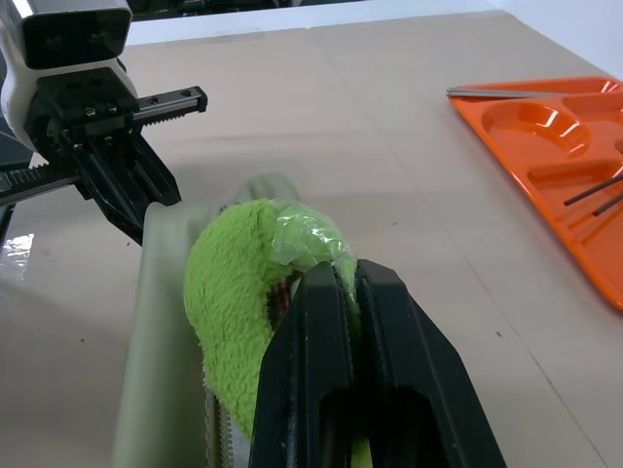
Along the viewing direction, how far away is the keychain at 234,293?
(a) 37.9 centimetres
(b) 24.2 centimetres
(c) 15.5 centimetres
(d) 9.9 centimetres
(d) 9.9 centimetres
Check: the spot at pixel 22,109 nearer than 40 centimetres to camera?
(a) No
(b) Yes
(b) Yes
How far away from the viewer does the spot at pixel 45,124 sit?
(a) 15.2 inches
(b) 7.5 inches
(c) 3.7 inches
(b) 7.5 inches
